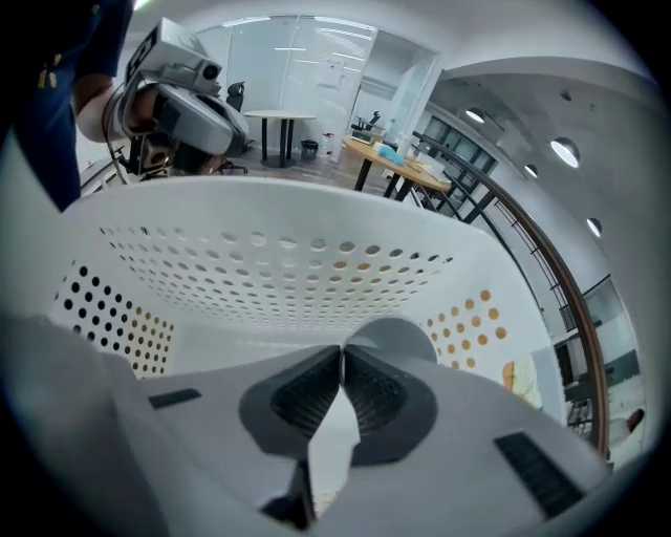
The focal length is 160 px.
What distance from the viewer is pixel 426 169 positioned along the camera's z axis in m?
1.067

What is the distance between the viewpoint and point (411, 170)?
3.115 feet

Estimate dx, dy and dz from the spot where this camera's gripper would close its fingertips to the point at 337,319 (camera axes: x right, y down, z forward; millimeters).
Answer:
(2, 8, 68)

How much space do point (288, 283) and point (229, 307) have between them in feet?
0.267

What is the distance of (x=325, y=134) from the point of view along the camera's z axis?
2.093 m

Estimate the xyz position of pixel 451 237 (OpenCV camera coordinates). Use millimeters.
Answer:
(76, -20, 96)

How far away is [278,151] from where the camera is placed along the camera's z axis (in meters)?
2.305

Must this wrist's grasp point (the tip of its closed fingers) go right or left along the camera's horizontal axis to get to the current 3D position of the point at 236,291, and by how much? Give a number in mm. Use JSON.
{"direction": "left", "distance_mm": 80}

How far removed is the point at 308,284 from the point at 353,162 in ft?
10.971

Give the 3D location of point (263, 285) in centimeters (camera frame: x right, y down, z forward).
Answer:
(-6.0, 1.5, 11.3)

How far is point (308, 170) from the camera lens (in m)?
2.104

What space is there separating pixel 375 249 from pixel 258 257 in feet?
0.251

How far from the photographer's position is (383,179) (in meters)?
2.571

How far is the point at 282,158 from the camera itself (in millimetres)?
1988

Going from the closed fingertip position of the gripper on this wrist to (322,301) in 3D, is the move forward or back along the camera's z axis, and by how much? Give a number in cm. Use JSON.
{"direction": "forward", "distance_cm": 3.3}

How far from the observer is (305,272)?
0.107 m

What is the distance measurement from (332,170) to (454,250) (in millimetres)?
2672

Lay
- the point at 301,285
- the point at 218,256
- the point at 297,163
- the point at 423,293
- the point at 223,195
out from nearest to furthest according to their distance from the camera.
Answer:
the point at 223,195 < the point at 218,256 < the point at 301,285 < the point at 423,293 < the point at 297,163

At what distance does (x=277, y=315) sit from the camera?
154 mm

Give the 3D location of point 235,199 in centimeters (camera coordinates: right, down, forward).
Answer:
(-5.1, -3.2, 6.4)

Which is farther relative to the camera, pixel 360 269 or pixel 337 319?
pixel 337 319

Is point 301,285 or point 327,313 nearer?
point 301,285

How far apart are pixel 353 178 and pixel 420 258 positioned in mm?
2575

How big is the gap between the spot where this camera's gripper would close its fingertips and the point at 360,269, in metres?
0.057

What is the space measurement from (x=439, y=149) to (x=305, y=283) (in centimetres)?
222.9

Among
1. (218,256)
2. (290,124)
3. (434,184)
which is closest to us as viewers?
(218,256)

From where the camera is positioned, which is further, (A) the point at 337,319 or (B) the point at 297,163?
(B) the point at 297,163
